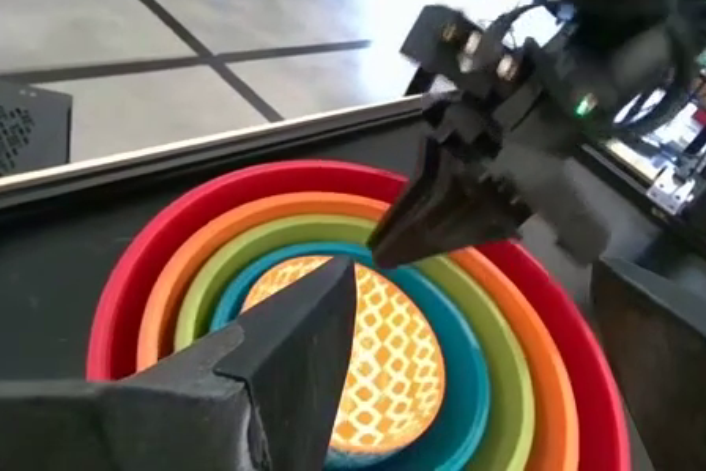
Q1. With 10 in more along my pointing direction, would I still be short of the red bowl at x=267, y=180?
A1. no

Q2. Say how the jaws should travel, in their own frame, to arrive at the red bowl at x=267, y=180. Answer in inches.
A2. 4.1 in to the left / 1.6 in down / 7.3 in forward

